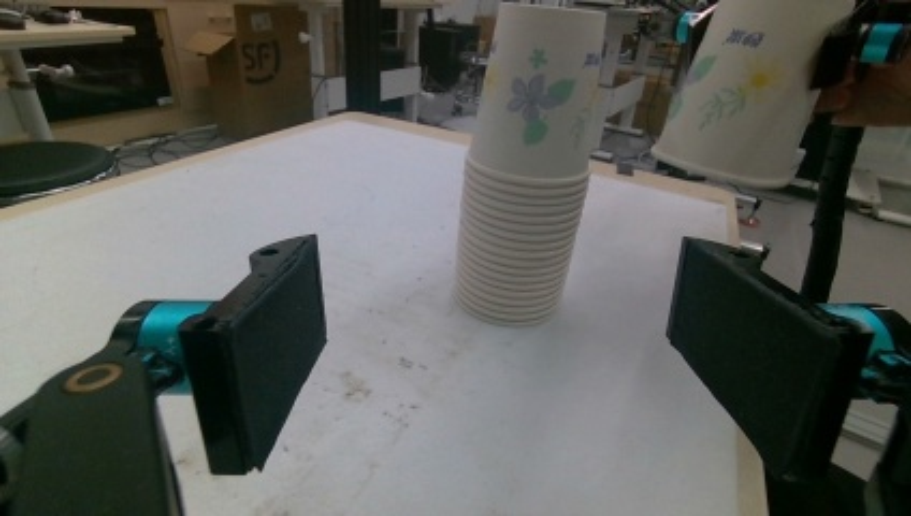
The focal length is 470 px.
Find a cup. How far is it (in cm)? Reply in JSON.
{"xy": [744, 89], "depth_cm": 20.7}
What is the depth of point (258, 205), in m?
0.406
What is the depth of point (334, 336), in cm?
26.5
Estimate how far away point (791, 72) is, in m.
0.198
